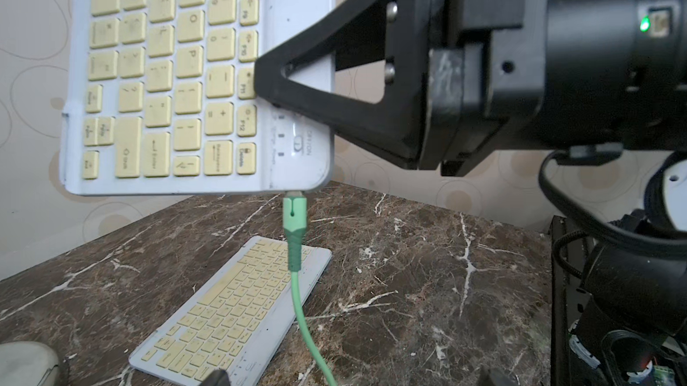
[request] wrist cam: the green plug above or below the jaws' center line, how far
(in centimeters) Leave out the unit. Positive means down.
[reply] -3.4
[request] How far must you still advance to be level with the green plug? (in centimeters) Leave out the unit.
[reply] 5.6
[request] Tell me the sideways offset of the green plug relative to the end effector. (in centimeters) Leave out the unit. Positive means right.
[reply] -2.6
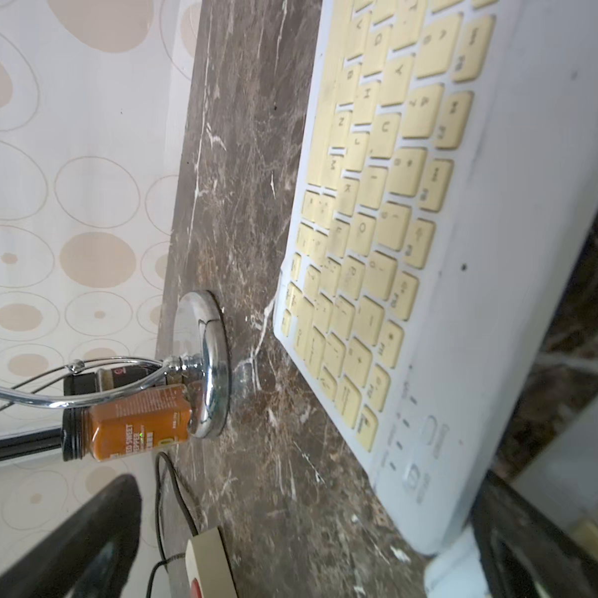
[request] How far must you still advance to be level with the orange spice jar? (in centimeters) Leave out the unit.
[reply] 15.3
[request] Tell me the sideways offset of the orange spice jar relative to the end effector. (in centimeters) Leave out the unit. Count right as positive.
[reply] -16.7
